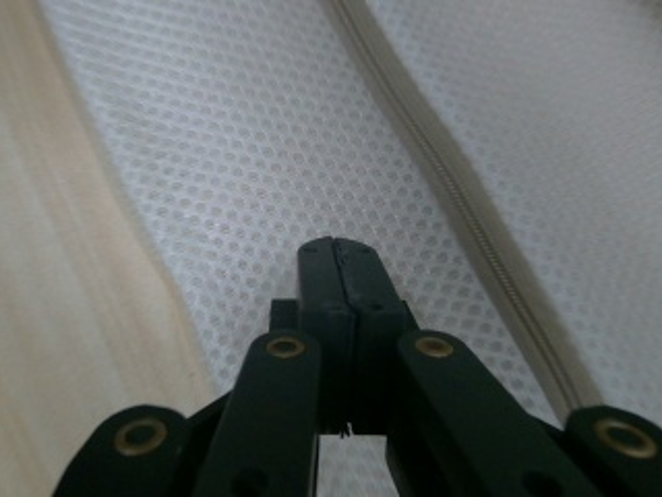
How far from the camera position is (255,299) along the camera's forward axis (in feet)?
0.382

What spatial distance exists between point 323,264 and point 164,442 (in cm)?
4.6

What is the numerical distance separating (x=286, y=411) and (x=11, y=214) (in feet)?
0.383

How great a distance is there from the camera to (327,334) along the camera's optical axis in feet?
0.238

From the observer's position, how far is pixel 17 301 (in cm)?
12.0

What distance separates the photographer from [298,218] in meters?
0.122

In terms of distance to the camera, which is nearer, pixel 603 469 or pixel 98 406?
pixel 603 469

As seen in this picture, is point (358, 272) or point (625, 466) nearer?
point (625, 466)

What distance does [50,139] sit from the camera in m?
0.130

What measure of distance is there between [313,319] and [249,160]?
7.5 cm

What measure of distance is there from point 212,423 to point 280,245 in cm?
6.5

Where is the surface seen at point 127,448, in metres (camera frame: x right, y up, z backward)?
(-0.023, -0.023, -0.049)

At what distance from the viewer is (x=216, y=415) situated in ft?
0.198

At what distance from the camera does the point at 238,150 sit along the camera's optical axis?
13.7cm

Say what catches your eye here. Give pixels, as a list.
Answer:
- zipper [464, 208]

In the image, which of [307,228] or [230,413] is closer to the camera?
[230,413]

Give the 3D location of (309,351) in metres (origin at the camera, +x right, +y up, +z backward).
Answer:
(-0.003, -0.015, -0.065)

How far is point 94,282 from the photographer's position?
0.403 ft
